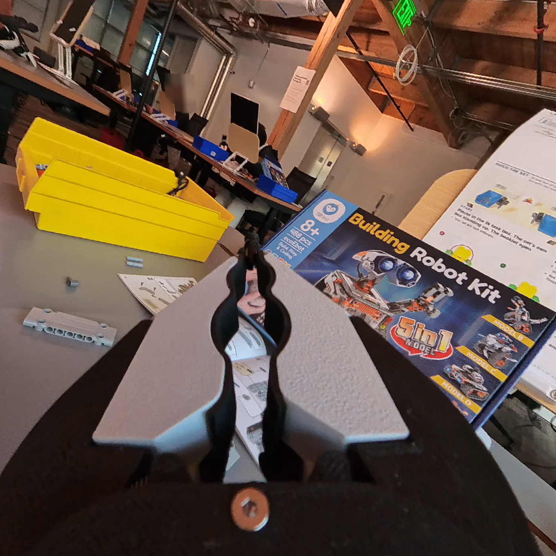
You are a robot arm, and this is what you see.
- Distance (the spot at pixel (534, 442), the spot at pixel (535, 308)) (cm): 333.9
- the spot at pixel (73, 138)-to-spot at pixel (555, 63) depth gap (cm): 368.8
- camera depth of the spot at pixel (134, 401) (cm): 6.9
